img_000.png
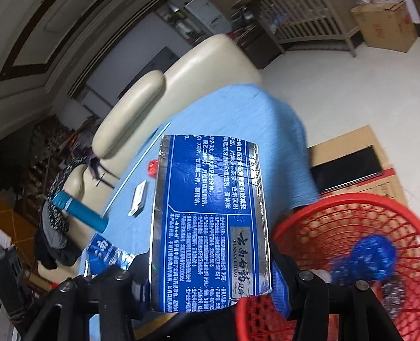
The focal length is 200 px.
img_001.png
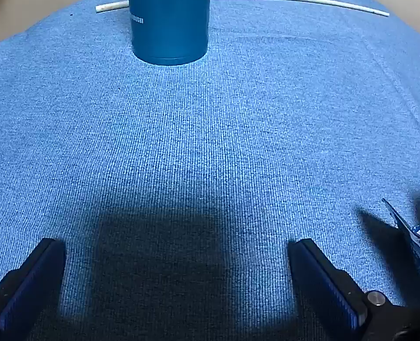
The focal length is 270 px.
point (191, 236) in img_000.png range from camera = 3 in.
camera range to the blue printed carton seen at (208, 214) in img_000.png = 4 in.
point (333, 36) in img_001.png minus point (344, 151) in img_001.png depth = 4 in.
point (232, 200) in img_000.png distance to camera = 4 in.
